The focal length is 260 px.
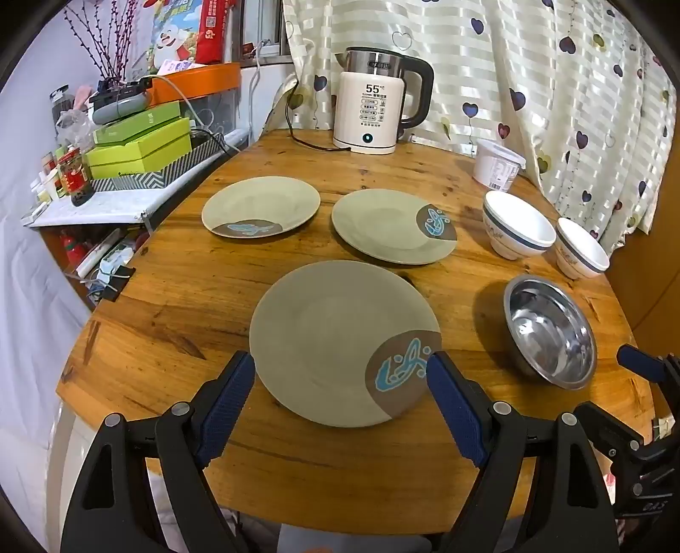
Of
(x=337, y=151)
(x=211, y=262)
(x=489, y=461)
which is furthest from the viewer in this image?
(x=337, y=151)

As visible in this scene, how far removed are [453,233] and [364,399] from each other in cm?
22.1

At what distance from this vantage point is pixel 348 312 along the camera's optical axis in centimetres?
21.9

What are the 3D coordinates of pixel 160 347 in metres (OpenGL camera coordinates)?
(-0.154, -0.055, -0.184)

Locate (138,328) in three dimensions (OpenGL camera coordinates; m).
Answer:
(-0.190, -0.041, -0.193)

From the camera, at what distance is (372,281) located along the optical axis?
9.32 inches

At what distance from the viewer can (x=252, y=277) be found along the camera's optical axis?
24.5 centimetres

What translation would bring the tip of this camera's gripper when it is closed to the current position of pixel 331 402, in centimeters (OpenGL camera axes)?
(-0.4, -4.4, -3.2)

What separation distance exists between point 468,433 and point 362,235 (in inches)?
9.53

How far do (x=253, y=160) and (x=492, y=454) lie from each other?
21.16 inches

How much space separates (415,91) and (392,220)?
1.392 feet

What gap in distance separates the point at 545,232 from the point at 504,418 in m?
0.327

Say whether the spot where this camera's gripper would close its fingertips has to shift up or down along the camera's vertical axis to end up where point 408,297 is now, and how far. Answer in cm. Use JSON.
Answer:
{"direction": "up", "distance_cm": 2.4}

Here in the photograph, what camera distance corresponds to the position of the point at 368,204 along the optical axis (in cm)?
32.3

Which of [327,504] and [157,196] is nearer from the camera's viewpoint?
[327,504]

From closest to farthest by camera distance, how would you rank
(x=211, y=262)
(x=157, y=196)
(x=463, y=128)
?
(x=211, y=262)
(x=157, y=196)
(x=463, y=128)

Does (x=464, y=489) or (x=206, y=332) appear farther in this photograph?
(x=206, y=332)

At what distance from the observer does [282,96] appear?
493 mm

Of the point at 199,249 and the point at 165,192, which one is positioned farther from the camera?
the point at 165,192

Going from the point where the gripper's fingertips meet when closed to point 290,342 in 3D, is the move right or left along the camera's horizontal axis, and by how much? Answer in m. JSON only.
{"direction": "left", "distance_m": 0.036}

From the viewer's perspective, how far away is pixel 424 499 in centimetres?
12.3

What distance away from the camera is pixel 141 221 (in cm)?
33.7

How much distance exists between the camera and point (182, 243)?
0.276 m

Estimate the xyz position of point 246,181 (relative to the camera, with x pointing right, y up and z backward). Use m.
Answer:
(-0.133, 0.149, -0.342)

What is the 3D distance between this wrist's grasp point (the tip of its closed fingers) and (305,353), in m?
0.067

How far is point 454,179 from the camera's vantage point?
46.0 centimetres

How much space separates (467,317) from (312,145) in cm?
49.2
